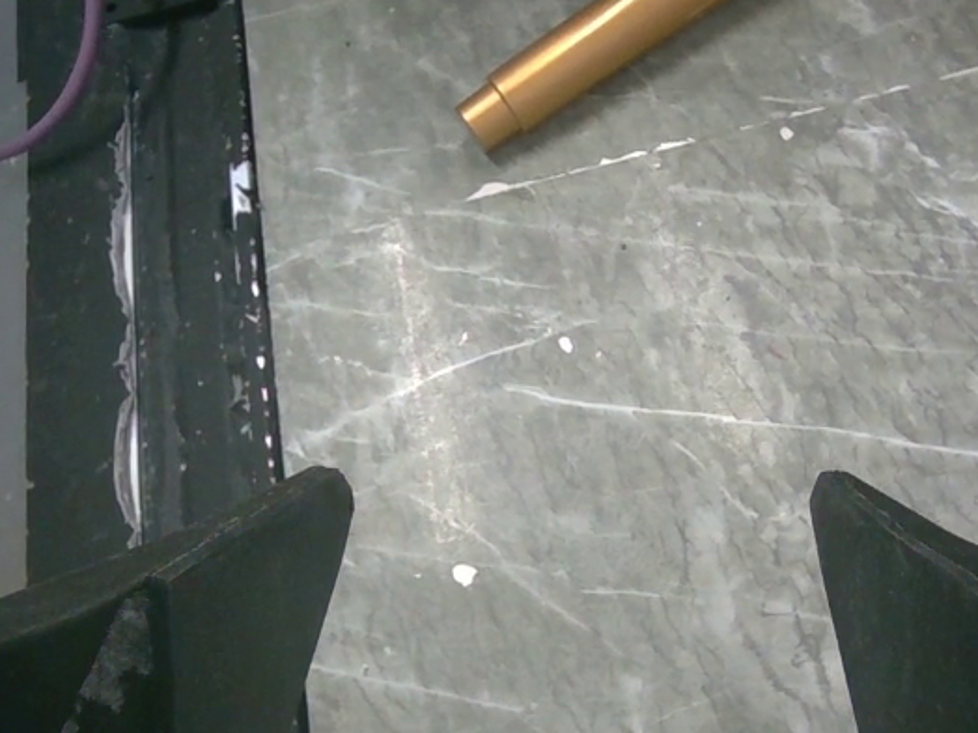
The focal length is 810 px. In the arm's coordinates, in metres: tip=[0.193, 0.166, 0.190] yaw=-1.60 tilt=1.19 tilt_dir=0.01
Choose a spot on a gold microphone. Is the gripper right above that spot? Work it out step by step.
Gold microphone: at (558, 62)
Spot straight below the gripper: (646, 579)
Error right in the image ≈ -0.034 m
Error up in the image ≈ 0.228 m
Image right, in the arm's axes = (cos(yaw), sin(yaw)) = (cos(-1.60), sin(-1.60)) = (-0.029, -1.000)
Image up, in the arm's axes = (-sin(yaw), cos(yaw)) = (1.000, -0.029)
Move = error right · image right + error up · image up = -0.034 · (-0.029, -1.000) + 0.228 · (1.000, -0.029) = (0.229, 0.027) m
New position = tip + move = (0.193, 0.166) + (0.229, 0.027) = (0.422, 0.193) m
Length of the move = √(0.229² + 0.027²) = 0.231 m
Lined up (within 0.02 m)? 0.231 ≥ 0.02, so no
